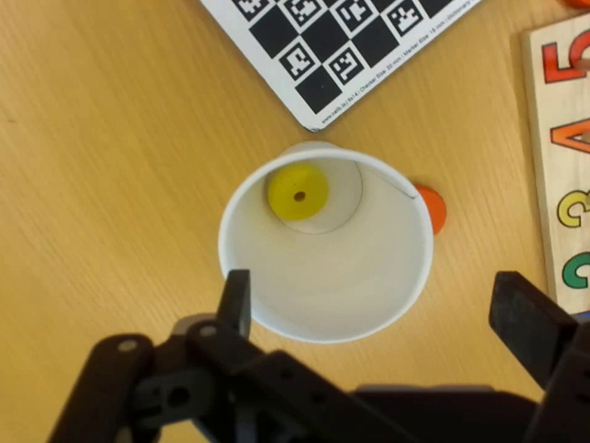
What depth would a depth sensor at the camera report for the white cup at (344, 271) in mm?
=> approx. 236mm
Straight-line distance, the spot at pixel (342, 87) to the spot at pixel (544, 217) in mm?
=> approx. 153mm
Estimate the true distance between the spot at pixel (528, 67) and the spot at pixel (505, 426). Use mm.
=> approx. 232mm
